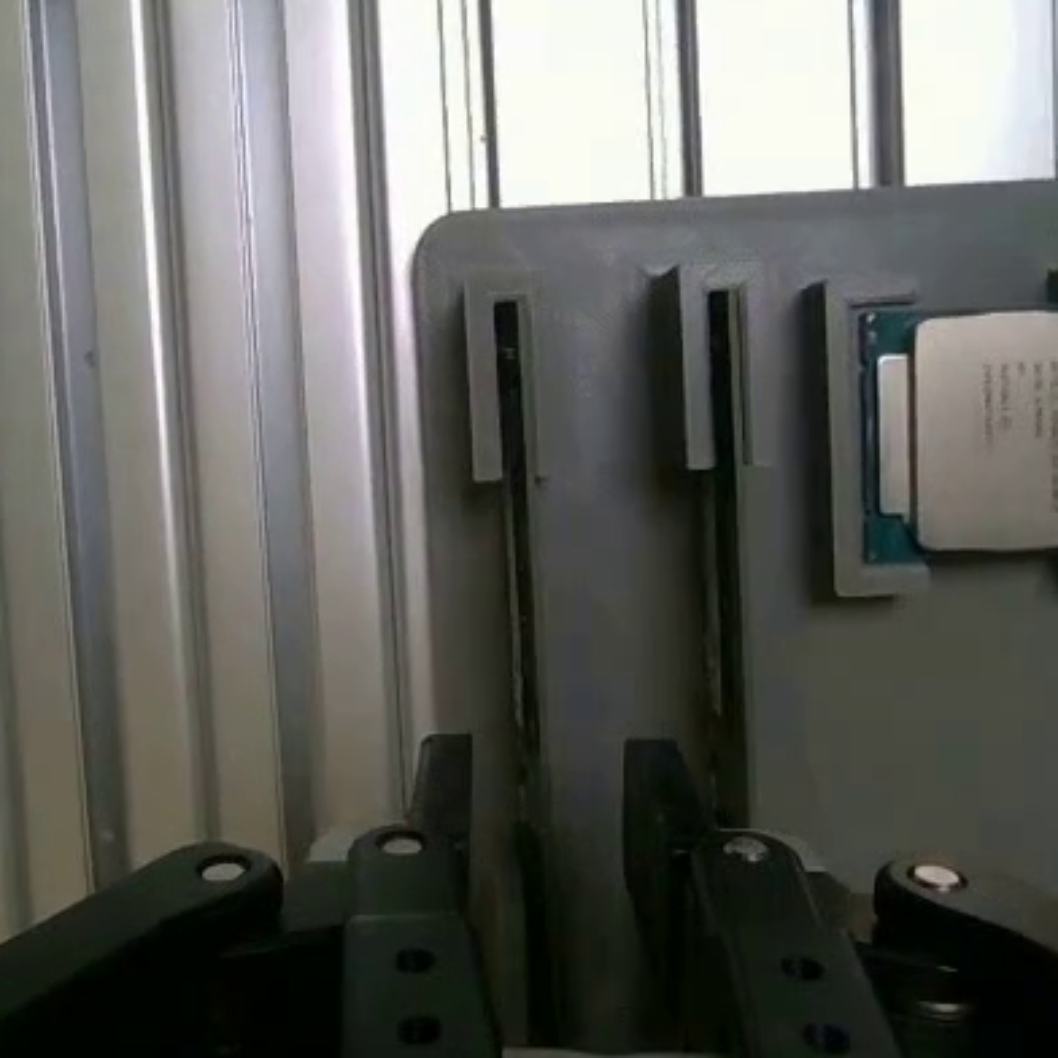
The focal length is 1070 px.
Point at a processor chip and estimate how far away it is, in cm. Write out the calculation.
Position in the image: (1016, 392)
Endpoints: (1018, 311), (1018, 549)
Apparent size = 549 − 311 = 238 px
Real size ≈ 4.2 cm
Depth = focal length × real size / apparent size = 1070 × 4.2 / 238 = 18.9 cm
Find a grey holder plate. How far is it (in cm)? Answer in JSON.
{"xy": [1010, 716], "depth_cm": 20.5}
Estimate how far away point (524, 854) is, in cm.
20.7
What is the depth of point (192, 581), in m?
0.21
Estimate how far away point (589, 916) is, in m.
0.21
